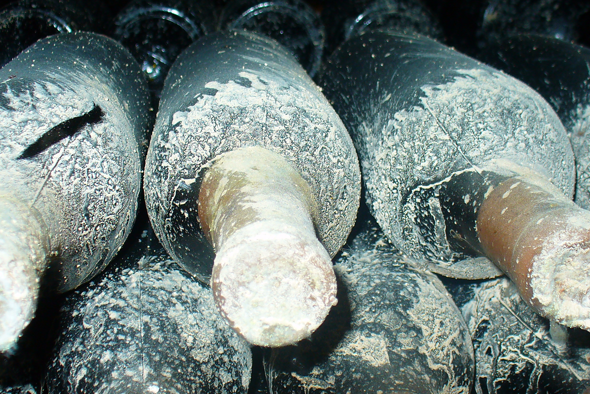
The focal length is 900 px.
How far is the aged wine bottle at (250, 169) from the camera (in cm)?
36.5
